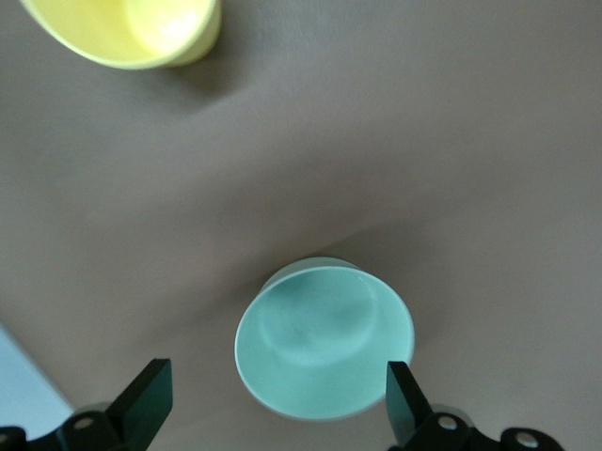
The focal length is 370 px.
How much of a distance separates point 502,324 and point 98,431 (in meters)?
0.302

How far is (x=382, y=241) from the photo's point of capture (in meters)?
0.268

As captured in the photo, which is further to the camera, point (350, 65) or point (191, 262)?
point (191, 262)

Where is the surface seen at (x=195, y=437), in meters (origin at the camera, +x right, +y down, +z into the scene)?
(-0.096, 0.184, 0.320)

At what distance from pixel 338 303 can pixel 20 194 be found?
0.755 ft

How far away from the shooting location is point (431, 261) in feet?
0.908

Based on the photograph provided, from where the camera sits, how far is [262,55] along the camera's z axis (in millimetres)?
220

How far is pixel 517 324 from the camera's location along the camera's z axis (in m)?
0.304

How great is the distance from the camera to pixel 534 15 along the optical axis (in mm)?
224

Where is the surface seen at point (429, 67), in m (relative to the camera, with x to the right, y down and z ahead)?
(0.079, -0.103, 0.229)

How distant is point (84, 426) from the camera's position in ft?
0.333

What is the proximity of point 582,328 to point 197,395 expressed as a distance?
33.4 centimetres

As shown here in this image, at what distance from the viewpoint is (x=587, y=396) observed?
340 millimetres

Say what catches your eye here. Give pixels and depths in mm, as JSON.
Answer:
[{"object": "bowl", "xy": [323, 349], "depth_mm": 288}]

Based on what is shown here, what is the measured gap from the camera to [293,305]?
0.908ft

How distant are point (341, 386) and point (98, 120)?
0.811 ft

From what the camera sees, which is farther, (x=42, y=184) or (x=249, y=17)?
(x=42, y=184)

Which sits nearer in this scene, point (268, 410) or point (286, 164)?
point (286, 164)
